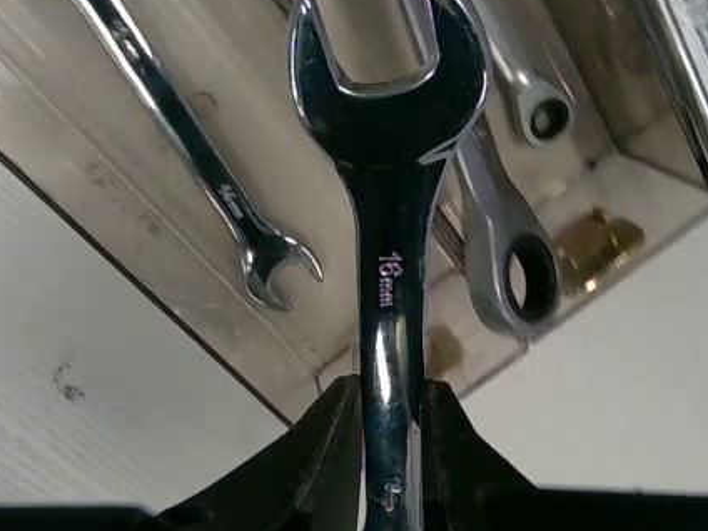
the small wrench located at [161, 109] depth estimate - 22.1 cm
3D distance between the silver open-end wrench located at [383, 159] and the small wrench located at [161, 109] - 12.5 cm
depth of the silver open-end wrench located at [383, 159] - 12.0 cm
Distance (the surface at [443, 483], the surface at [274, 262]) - 17.0 cm
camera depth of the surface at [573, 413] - 30.8 cm
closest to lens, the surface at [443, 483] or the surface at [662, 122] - The surface at [443, 483]
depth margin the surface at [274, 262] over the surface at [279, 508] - 17.0 cm
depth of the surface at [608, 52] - 23.7 cm
